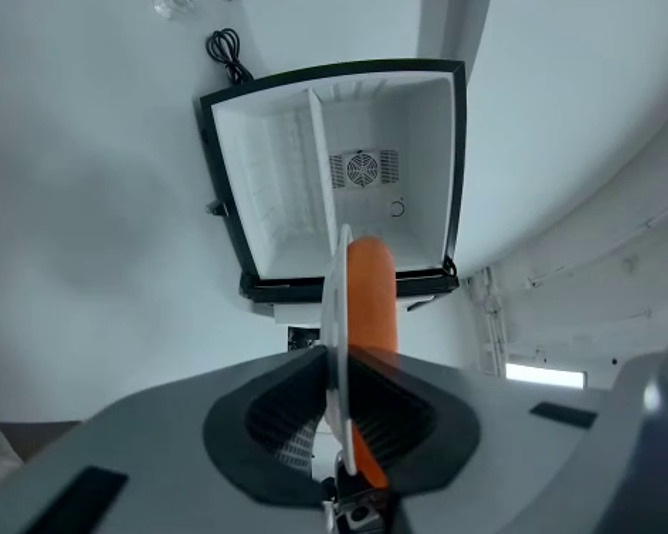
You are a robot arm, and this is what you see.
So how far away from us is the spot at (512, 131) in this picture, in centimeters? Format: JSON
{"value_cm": 67.6}
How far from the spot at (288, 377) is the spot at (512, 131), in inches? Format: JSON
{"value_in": 47.2}
